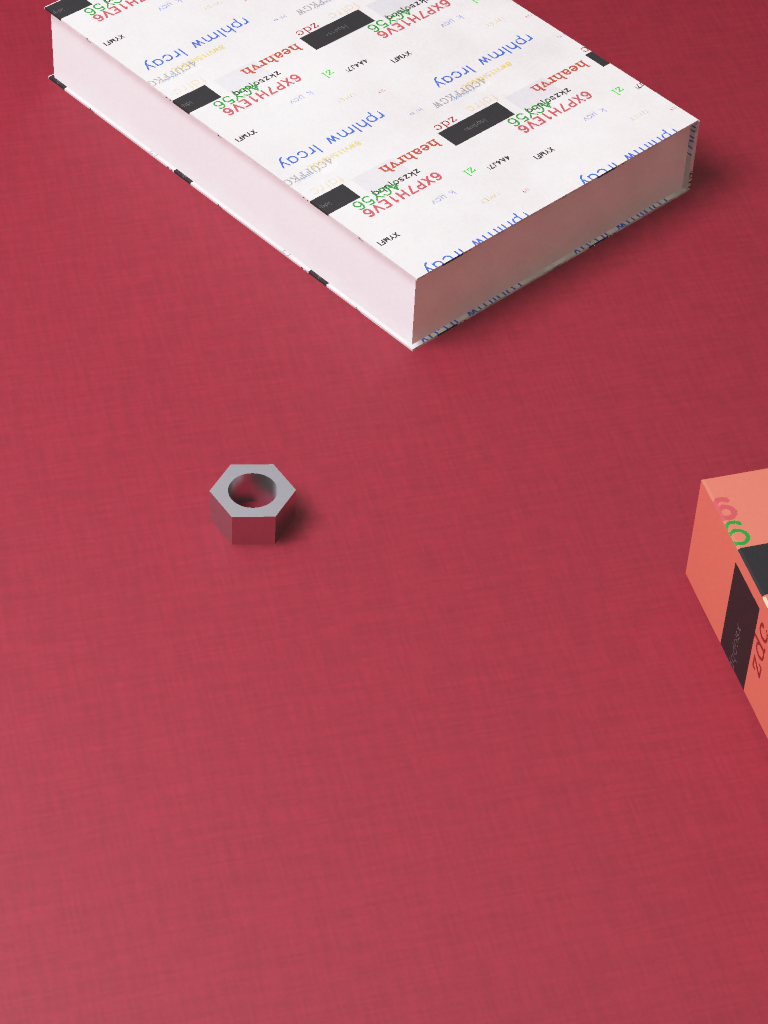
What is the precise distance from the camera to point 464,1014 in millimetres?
813

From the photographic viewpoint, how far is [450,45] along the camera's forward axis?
1099 millimetres

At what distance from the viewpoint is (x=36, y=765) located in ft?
2.866

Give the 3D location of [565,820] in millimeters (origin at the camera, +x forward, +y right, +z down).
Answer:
(866, 57, 97)

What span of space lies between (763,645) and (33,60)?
0.435 meters

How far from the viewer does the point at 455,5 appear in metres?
1.118

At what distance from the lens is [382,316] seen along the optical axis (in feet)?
3.371

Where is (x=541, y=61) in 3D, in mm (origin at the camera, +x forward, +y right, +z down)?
(1093, 62, -178)

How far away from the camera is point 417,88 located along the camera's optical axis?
107.7 centimetres

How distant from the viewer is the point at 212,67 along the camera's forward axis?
108.2 cm

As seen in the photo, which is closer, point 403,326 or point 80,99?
point 403,326

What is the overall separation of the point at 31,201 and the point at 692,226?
0.258m

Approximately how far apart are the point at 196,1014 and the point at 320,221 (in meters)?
0.339

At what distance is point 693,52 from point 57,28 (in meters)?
0.266

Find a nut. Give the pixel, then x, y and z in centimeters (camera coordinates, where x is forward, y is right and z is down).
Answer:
(256, 489), at (95.7, -4.4, -0.8)

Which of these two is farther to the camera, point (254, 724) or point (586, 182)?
point (586, 182)

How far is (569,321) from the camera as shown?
40.78 inches
